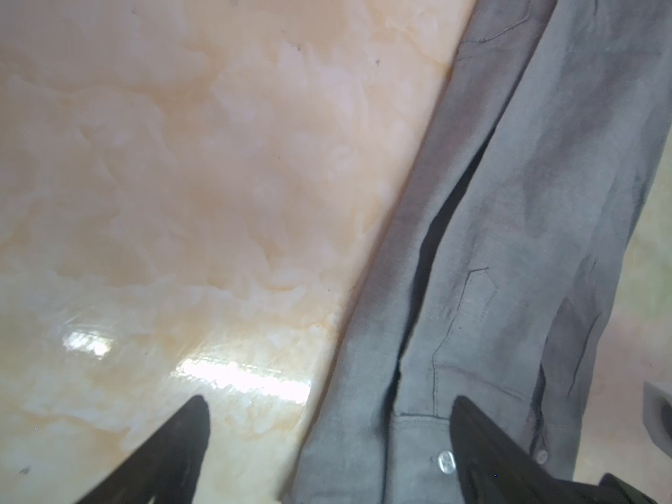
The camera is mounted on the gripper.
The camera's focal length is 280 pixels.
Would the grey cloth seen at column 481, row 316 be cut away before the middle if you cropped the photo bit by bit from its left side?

No

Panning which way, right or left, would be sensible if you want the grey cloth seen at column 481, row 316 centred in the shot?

Right

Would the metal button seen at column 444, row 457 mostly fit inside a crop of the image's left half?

No

